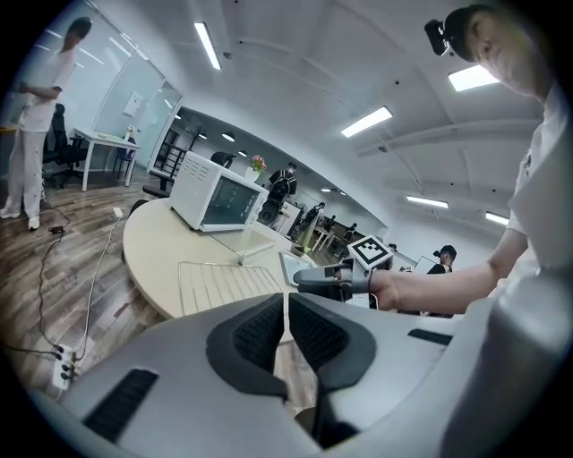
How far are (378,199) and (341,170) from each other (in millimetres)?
1777

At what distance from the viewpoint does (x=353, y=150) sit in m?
3.412

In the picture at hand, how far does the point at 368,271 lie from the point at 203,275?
1.260 feet

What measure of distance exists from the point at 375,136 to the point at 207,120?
15.894ft

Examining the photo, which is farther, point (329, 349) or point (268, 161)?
point (268, 161)

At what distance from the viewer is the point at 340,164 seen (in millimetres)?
3574

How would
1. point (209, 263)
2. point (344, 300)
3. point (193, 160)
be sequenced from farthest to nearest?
point (193, 160) > point (209, 263) > point (344, 300)

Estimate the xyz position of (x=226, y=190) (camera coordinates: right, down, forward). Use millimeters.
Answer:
(-380, -240, 797)

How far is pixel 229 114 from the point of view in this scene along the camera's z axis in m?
2.799

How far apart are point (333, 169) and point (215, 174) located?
12.833ft

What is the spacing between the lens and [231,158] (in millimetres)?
1080

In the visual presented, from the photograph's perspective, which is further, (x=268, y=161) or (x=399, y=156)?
(x=268, y=161)

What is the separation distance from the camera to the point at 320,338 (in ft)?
0.225

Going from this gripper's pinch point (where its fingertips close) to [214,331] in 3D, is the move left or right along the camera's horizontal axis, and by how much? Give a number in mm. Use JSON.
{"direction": "left", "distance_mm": 44}

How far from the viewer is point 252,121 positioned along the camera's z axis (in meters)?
2.948

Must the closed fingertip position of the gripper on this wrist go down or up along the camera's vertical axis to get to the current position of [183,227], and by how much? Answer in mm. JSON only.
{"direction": "up", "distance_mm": 58}

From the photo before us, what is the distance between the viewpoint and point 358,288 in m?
0.203

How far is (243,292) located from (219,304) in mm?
82

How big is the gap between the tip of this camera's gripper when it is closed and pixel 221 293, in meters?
0.278

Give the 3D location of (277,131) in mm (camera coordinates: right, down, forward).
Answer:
(-218, -2580, 3105)

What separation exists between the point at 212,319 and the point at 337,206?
5438 mm

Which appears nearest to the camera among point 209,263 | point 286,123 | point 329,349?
point 329,349

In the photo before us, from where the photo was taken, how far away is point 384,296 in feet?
0.617

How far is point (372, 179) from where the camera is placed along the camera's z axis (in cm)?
383.6

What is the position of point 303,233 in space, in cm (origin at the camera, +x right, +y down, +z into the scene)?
(50.9, 15.5, 408.1)

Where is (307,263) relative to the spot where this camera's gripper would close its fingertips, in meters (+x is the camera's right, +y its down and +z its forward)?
(0.120, 0.155, 0.684)

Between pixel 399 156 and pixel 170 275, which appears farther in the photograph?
pixel 399 156
